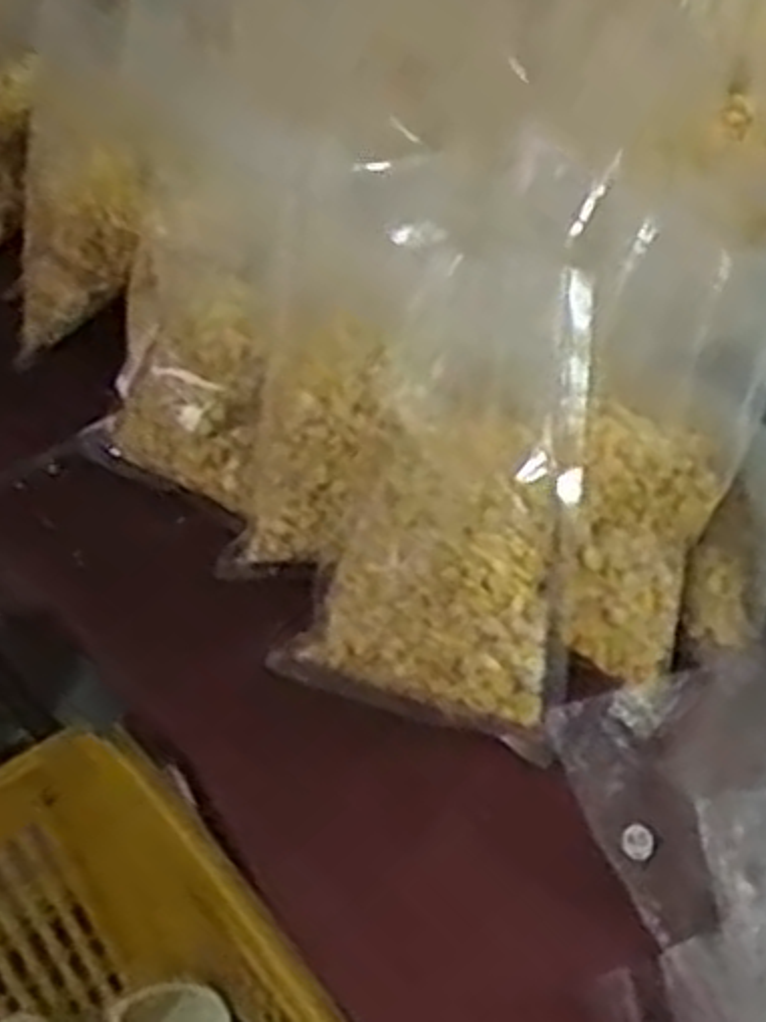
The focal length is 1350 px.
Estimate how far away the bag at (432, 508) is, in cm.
67.5
